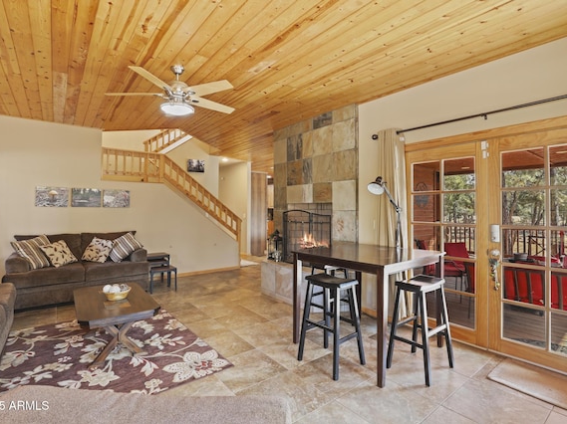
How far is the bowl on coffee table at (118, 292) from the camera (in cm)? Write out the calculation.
Endpoints: (101, 291), (131, 288)
Real span ≈ 29.3 cm
Span in pixels = √((131 - 101)² + (291 - 288)²) = 30 px
Focal length ≈ 310 px
Distance from the camera = focal length × real span / span in pixels = 310 × 29.3 / 30 = 302.8 cm
